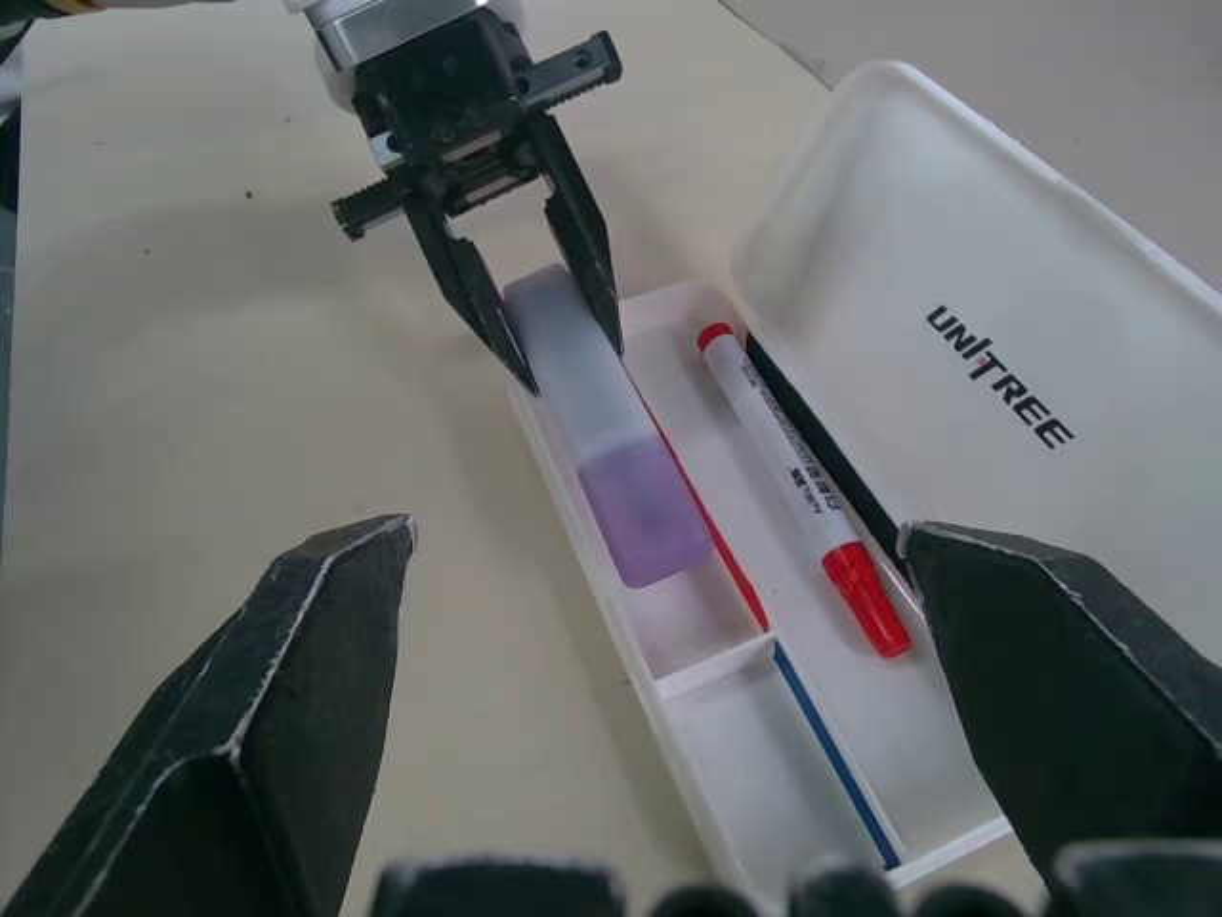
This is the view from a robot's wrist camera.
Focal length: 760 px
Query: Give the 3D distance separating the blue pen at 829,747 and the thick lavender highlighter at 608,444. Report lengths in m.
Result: Approximately 0.097 metres
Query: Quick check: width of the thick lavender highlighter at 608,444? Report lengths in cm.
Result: Approximately 2.6 centimetres
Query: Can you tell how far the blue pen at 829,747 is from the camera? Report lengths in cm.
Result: Approximately 18.8 centimetres
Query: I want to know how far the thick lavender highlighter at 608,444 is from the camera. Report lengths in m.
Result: Approximately 0.210 metres
